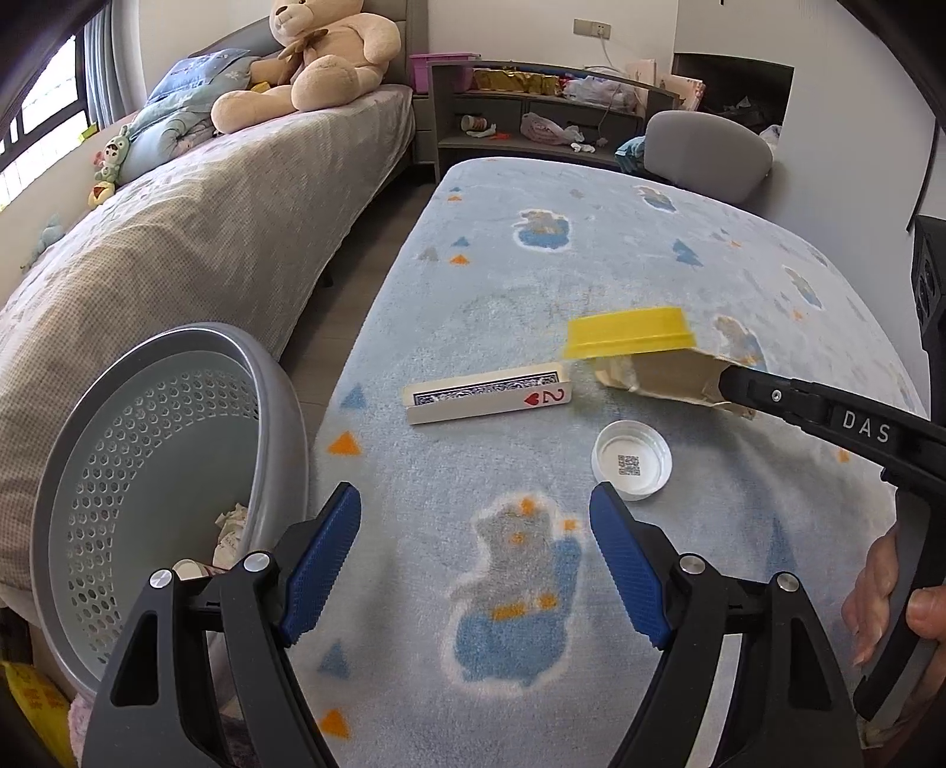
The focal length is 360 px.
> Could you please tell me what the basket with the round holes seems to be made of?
It seems to be made of plastic.
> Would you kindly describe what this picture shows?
A bedroom is seen from a gripper's camera, with a few small items on a pale blue patterned bed cover, a perforated bin to the left, and a large teddy bear on another bed behind.
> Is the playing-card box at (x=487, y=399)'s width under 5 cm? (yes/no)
yes
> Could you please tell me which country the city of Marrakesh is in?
Marrakesh is in Morocco.
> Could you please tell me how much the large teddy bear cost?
I'm sorry, but the photo can't tell me the teddy bear's price.
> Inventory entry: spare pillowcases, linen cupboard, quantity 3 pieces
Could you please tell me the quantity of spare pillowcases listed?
The listed quantity is 3 pieces.
